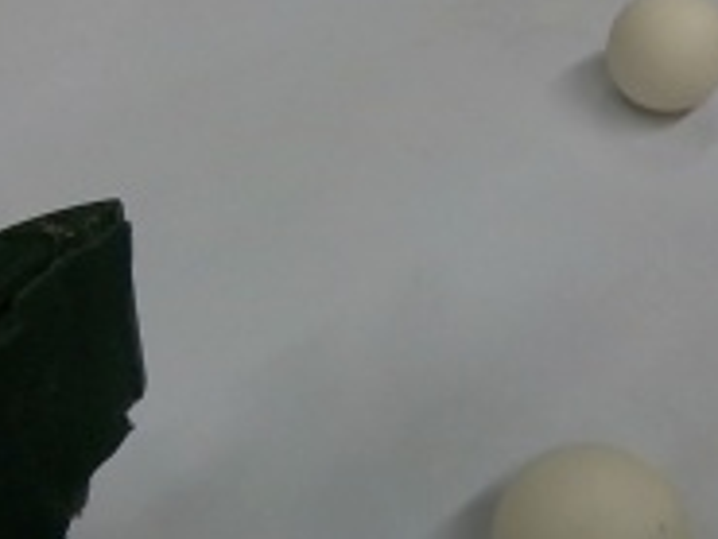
Length of the straight line joining the point at (x=529, y=21) and the point at (x=230, y=222) (cm)? Round it.
around 14 cm
The point at (x=529, y=21) vs the point at (x=413, y=428): how much deeper into the scene is the first (cm)? Round it.
around 9 cm
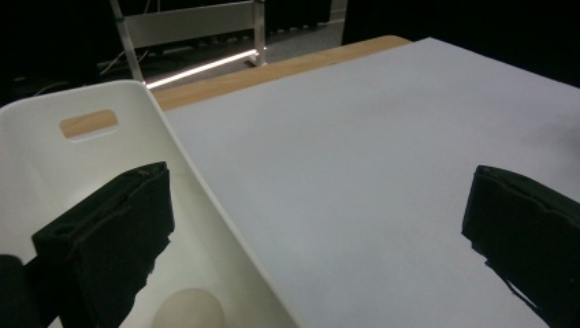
Length of the straight line joining the point at (x=78, y=176) and the point at (x=66, y=155) (cm)? Round it.
around 2 cm
The point at (x=261, y=74) vs the point at (x=118, y=123): how much deeper into the scene is the first (cm)? Round it.
around 27 cm
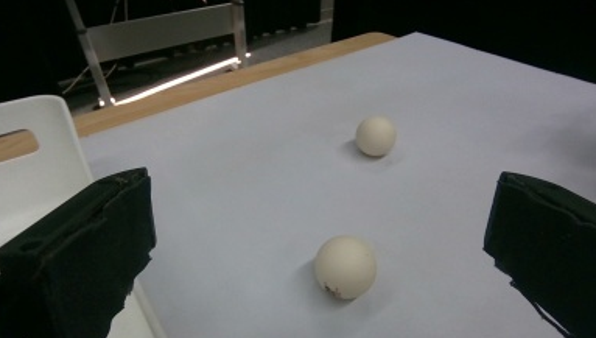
Length of the straight line joining the point at (x=290, y=25) and the point at (x=279, y=301) (cm)? Round it.
around 274 cm
